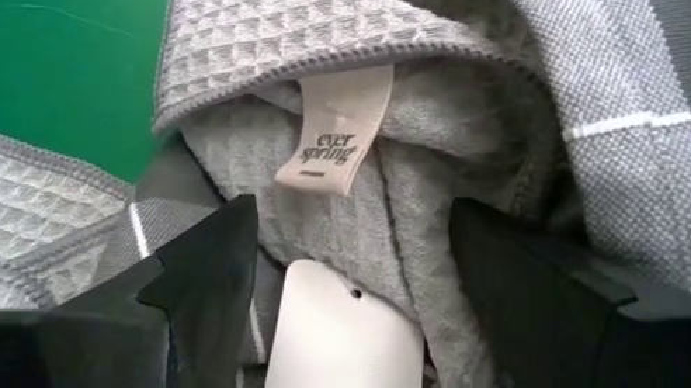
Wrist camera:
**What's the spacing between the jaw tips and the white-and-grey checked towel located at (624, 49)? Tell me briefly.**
roughly 6.2 cm

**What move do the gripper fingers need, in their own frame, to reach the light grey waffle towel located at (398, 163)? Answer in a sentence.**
I'd say 0.8 cm to the right, 1.1 cm up and 0.5 cm forward.

